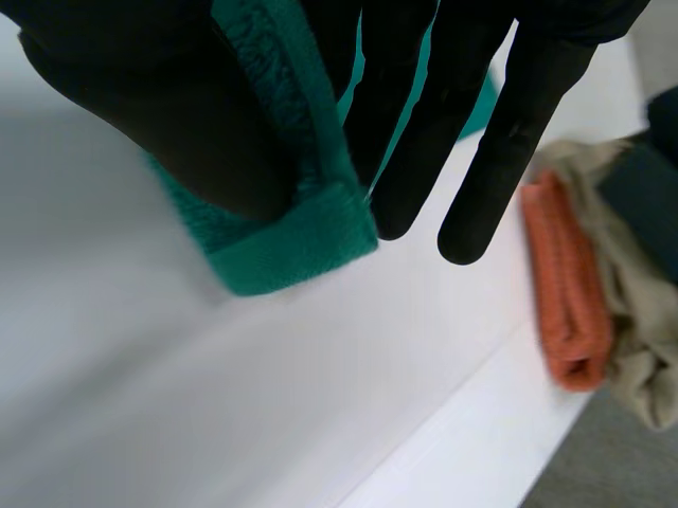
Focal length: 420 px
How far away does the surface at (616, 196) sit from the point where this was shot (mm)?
274 millimeters from the camera.
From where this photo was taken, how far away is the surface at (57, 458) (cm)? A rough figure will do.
Roughly 15 centimeters.
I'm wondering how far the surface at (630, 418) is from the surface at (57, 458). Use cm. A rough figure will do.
About 97 centimeters.
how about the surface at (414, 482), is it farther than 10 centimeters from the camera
Yes.
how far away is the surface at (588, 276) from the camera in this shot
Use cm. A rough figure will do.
33 centimeters or so.
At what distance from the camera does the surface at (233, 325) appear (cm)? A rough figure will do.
20 centimeters.
